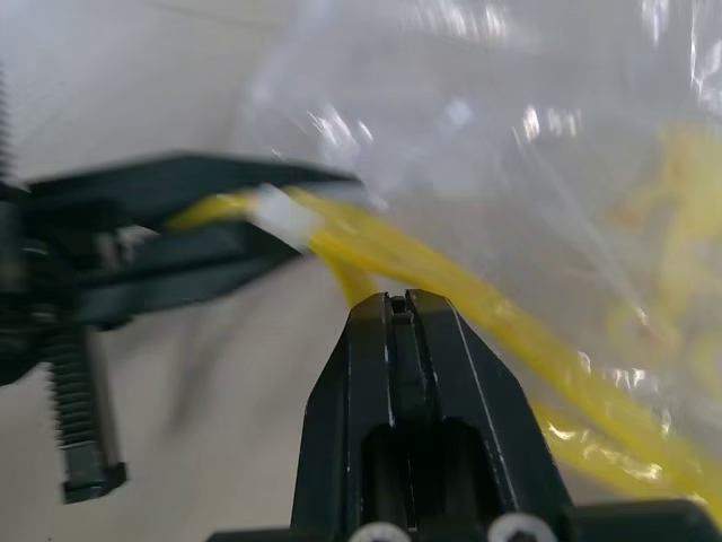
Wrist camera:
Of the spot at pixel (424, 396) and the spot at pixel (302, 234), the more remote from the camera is the spot at pixel (302, 234).
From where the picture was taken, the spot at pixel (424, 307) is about 0.08 m away.
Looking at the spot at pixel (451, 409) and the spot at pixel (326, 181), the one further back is the spot at pixel (326, 181).
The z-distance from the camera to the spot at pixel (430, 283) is 0.10 m.
